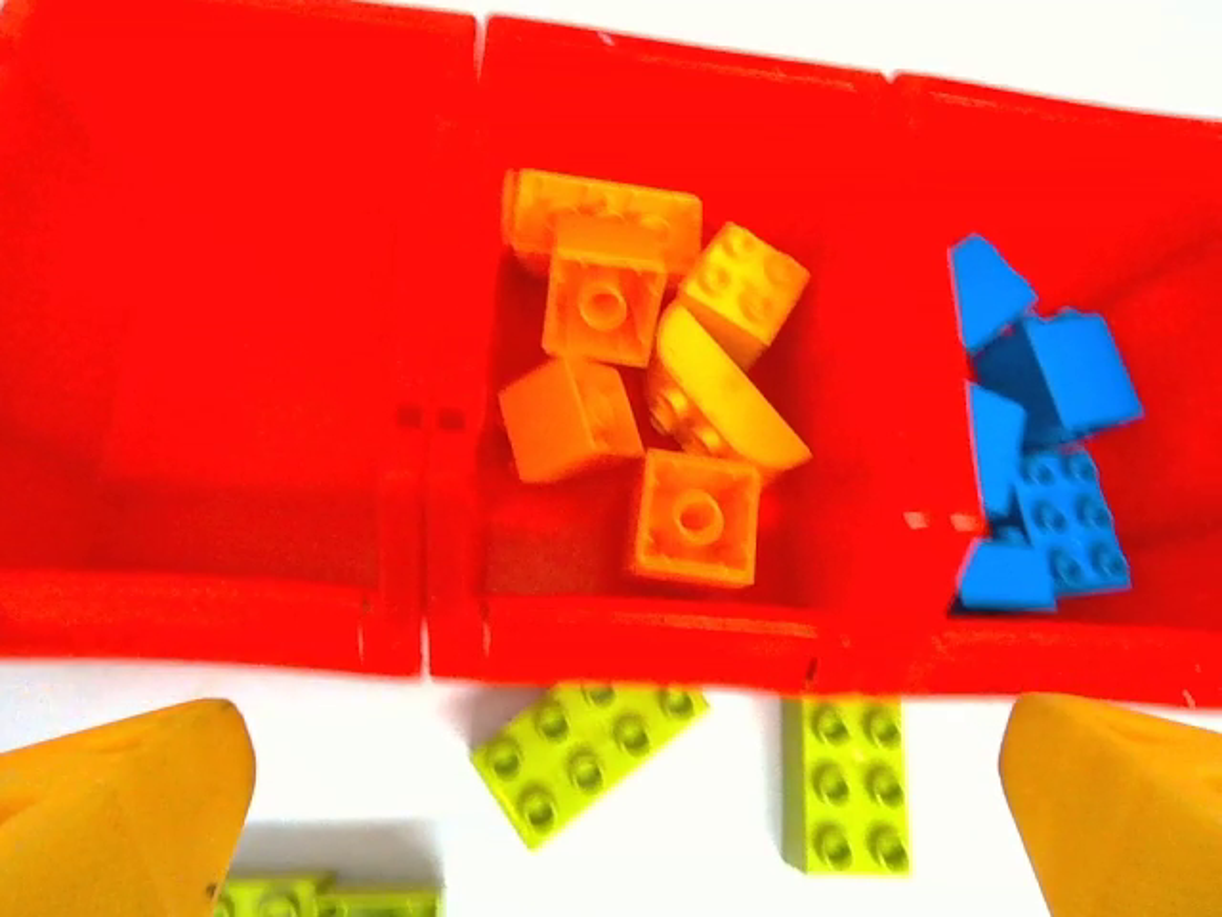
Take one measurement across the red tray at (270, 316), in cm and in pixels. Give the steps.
Real size ≈ 17.7 cm
Opposite edges: (598, 677), (623, 36)
Apparent size = sqrt((623 - 598)^2 + (677 - 36)^2) = 641 px
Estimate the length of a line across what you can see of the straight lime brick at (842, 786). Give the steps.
Real size ≈ 3.4 cm
Opposite edges: (783, 786), (904, 786)
Apparent size = 904 - 783 = 121 px
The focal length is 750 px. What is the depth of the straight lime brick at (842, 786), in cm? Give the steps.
Depth = focal length * real size / apparent size = 750 * 3.4 / 121 = 21.1 cm
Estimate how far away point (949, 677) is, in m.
0.203
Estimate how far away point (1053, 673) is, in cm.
20.6
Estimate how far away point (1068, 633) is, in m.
0.207
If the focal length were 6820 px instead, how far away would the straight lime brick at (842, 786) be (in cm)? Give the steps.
Depth = focal length * real size / apparent size = 6820 * 3.4 / 121 = 191.6 cm
